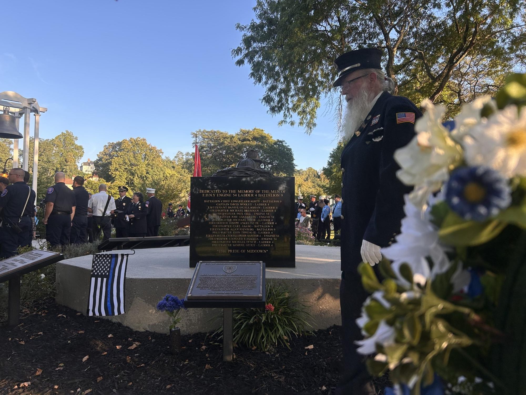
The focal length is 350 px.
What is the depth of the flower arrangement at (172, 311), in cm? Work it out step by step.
Edge pixels: (170, 294), (170, 329)
Physical span ≈ 30.7 cm
Apparent span = 329 − 294 = 35 px
Distance from the camera = focal length × physical span ÷ apparent span = 350 × 30.7 ÷ 35 = 307.0 cm
